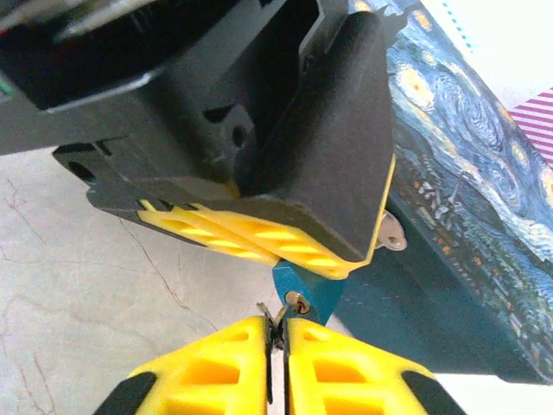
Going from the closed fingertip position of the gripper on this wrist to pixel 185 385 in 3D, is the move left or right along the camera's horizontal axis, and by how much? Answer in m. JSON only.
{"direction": "left", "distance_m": 0.017}

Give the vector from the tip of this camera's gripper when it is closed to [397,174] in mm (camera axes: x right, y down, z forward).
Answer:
(40, -47, 21)

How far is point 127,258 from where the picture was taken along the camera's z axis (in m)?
0.13

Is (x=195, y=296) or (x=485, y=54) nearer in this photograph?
(x=195, y=296)

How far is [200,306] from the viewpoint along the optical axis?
0.14m

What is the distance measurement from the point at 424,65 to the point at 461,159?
47mm

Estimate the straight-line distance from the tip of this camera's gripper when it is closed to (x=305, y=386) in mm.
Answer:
34

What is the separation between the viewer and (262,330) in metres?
0.08

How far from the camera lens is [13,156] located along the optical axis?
0.13 m

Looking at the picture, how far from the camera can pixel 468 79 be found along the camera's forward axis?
175 millimetres

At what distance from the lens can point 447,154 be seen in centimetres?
13.6

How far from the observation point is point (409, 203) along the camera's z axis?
0.368 feet

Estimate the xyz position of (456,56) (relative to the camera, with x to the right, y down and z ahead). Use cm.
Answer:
(9.7, -8.0, 17.7)

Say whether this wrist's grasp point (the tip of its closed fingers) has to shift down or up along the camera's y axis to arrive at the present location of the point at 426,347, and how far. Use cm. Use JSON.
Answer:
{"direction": "down", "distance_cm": 2.5}

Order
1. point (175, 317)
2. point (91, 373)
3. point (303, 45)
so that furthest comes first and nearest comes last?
point (175, 317) > point (91, 373) > point (303, 45)

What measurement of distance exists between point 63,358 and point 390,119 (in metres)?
0.13

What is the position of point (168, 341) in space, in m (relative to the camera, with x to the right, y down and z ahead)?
(-0.040, 0.051, 0.131)

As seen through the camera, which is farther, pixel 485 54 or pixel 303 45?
pixel 485 54

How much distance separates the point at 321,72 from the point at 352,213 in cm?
2.7

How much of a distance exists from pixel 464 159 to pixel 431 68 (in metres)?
0.05

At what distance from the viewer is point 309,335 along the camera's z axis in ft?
0.26

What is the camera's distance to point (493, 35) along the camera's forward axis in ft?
1.33

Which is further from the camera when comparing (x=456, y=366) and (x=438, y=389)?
(x=456, y=366)

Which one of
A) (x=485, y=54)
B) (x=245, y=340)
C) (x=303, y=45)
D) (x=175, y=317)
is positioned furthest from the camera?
(x=485, y=54)

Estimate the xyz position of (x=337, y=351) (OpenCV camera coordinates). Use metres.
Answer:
(0.014, 0.030, 0.071)

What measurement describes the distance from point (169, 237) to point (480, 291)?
4.75 inches
